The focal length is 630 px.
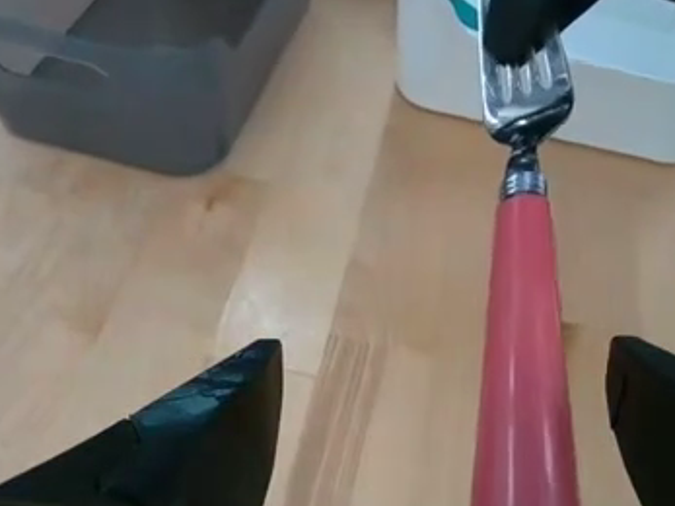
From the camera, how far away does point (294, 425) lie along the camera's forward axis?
0.843ft

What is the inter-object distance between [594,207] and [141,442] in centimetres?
30.1

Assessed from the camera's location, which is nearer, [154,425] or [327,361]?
[154,425]

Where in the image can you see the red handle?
[524, 355]

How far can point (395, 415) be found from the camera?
0.853 feet

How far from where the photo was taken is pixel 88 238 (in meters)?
0.303

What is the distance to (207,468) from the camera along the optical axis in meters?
0.076

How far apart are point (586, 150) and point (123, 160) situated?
0.247 metres

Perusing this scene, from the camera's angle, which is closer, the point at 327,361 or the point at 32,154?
the point at 327,361

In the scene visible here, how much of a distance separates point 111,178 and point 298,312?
0.397 ft

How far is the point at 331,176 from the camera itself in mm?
330

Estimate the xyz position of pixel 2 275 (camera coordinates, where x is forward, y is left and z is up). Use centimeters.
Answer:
(29.1, 14.9, -1.0)

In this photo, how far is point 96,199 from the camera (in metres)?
0.316

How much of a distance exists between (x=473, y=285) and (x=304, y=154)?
0.114 metres

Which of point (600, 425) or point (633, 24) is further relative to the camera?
point (633, 24)

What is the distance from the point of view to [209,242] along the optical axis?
1.000 ft

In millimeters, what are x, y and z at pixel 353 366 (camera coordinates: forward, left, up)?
(272, -7, -49)

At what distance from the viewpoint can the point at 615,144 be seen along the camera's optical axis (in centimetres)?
33.6
